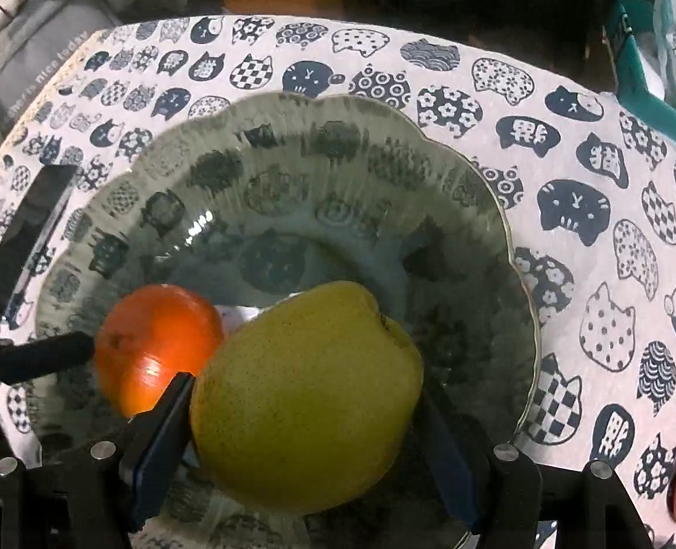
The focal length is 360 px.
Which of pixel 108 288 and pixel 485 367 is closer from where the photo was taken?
pixel 485 367

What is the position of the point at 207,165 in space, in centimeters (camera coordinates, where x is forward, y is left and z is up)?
(22.9, 8.9, 7.6)

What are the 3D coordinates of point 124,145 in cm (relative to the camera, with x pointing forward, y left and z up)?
(25.8, 18.2, 11.5)

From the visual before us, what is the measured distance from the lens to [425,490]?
118mm

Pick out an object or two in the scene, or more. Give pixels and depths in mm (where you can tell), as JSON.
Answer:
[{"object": "fluted glass bowl", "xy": [319, 115]}, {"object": "table", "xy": [580, 104], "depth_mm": 169}, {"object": "green pear", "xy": [308, 400], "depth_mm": 88}]

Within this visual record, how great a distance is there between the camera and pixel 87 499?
0.050 meters

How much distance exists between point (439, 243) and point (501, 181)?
0.170 ft

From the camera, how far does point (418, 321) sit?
0.158 metres

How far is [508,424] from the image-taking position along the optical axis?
12.1cm

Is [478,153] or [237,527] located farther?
[478,153]

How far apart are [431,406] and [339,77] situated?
21.4cm

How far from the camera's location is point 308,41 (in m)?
0.230

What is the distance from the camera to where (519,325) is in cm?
13.7

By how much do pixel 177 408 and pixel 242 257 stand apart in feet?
0.399

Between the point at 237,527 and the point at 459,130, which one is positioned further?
the point at 459,130

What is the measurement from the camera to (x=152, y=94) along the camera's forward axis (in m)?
0.269

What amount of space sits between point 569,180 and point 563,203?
1.6 cm

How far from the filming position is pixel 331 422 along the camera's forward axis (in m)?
0.087
